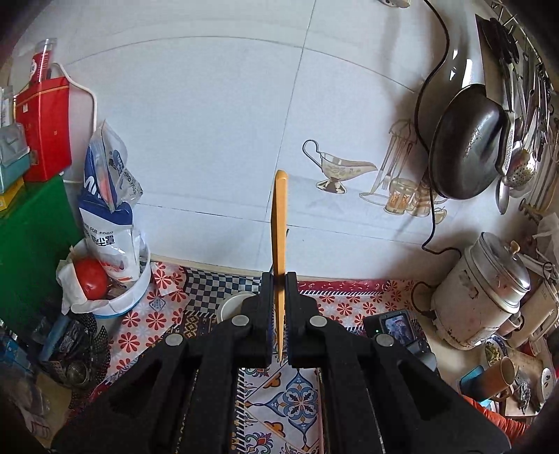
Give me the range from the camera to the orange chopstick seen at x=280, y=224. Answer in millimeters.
Roughly 106 millimeters
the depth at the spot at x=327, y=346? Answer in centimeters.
Roughly 6 centimeters
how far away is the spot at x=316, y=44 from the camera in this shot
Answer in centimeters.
Roughly 22 centimeters
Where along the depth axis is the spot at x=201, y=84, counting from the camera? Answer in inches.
Roughly 10 inches
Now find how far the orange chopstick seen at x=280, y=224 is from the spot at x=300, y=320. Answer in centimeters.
Roughly 5 centimeters
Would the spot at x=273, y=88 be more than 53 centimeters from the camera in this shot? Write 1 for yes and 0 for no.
0
